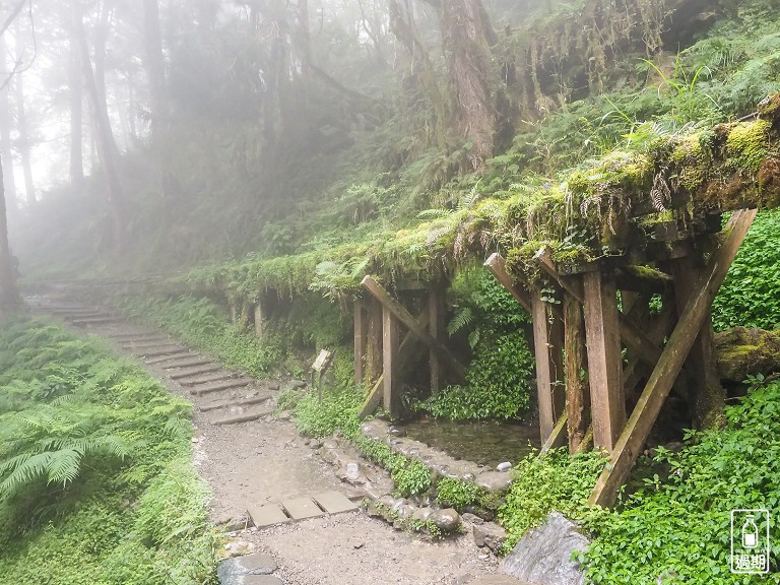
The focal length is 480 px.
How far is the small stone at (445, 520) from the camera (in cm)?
522.7
